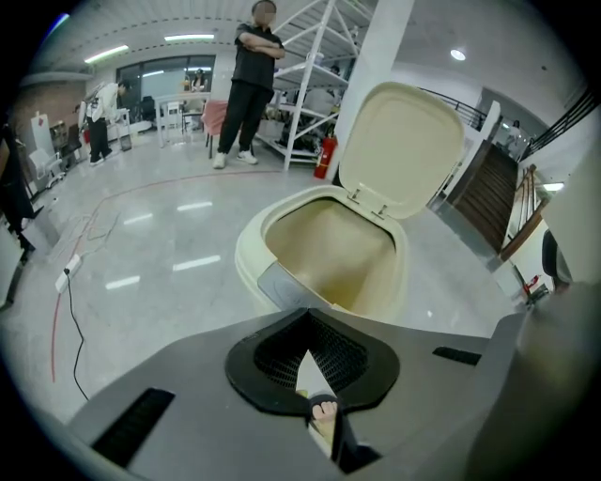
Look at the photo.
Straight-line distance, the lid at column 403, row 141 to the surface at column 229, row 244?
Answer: 66.4 cm
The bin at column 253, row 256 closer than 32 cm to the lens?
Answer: yes
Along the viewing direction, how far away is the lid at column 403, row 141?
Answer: 19.2 cm
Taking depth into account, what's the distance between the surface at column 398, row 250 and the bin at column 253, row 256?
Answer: 23.0 cm
